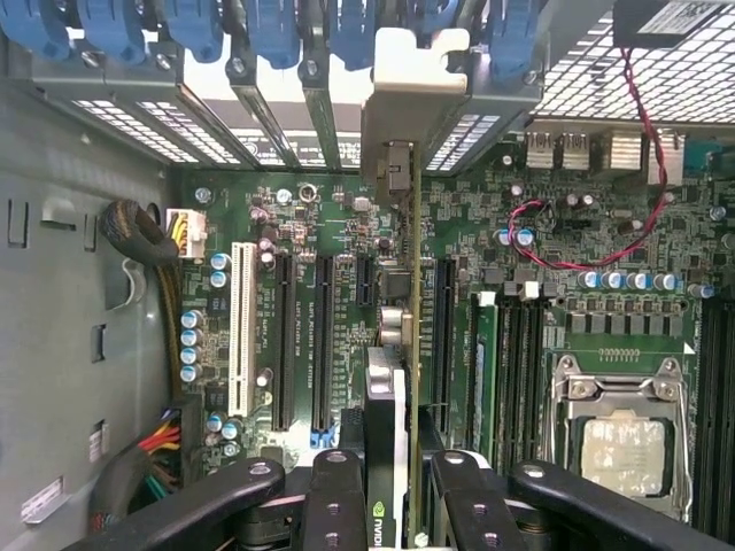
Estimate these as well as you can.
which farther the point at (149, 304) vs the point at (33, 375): The point at (149, 304).
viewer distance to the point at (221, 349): 235 mm.
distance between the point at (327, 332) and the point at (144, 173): 116 mm.
